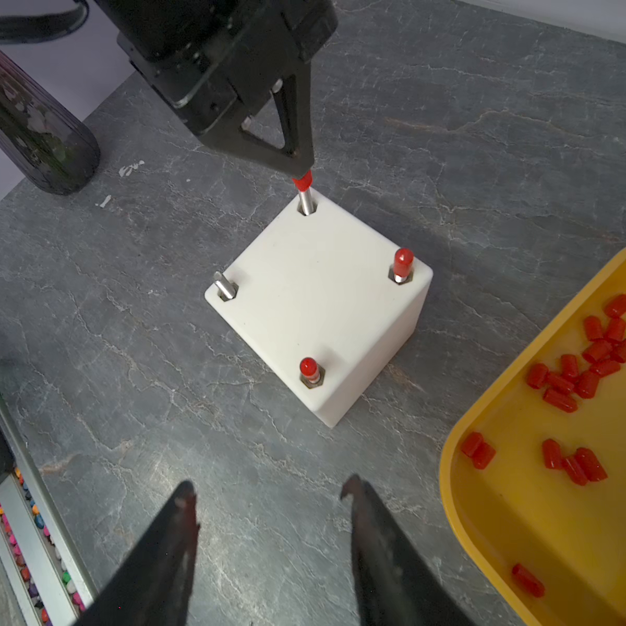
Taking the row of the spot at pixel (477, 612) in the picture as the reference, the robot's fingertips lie above it.
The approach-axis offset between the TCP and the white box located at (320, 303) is 0.136 m.
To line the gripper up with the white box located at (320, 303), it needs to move 0.030 m to the right.
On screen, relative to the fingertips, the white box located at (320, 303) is higher.
